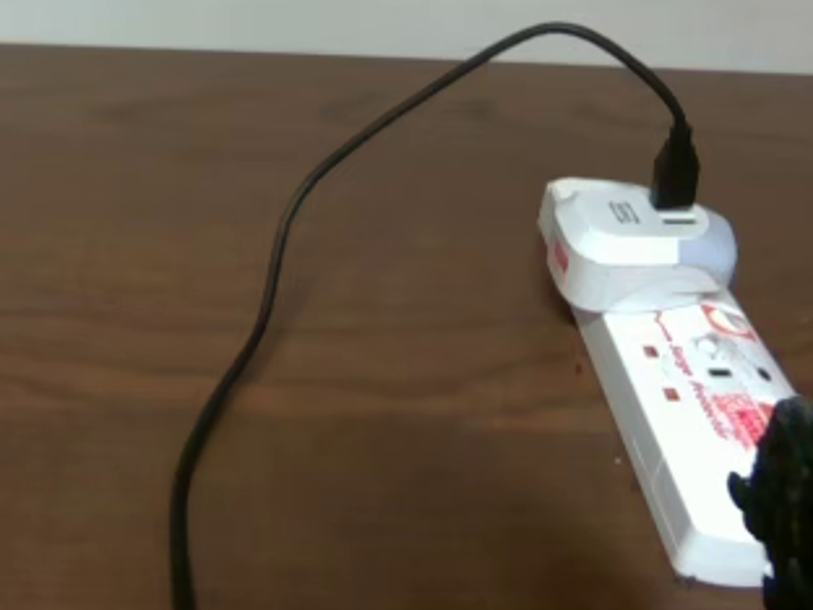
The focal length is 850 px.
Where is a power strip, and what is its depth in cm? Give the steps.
Location: (691, 376)
Endpoints: (608, 403), (760, 340)
Size in the image = √((760 - 608)² + (403 - 340)²) = 165 px
Physical size ≈ 6.1 cm
Distance from the camera = focal length × physical size / size in the image = 850 × 6.1 / 165 = 31.4 cm
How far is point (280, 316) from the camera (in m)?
0.36
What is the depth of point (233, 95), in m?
0.55
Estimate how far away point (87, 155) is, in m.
0.48
